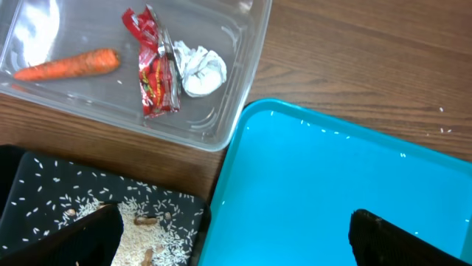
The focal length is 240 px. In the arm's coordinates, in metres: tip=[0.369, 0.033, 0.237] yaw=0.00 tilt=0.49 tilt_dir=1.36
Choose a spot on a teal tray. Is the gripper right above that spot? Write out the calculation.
Teal tray: pixel (313, 168)
Spot straight below the gripper: (216, 160)
Error right in the image ≈ 0.141 m
Error up in the image ≈ -0.012 m
Image right, in the arm's axes = (cos(yaw), sin(yaw)) = (cos(0.00), sin(0.00)) = (1.000, 0.000)
Image up, in the arm's axes = (-sin(yaw), cos(yaw)) = (0.000, 1.000)
Move = error right × image right + error up × image up = 0.141 × (1.000, 0.000) + (-0.012) × (0.000, 1.000) = (0.141, -0.012) m
Target = tip + move = (0.369, 0.033) + (0.141, -0.012) = (0.510, 0.021) m
Distance to move = √(0.141² + (-0.012)²) = 0.142 m
Lined up (within 0.02 m)? 0.142 ≥ 0.02, so no
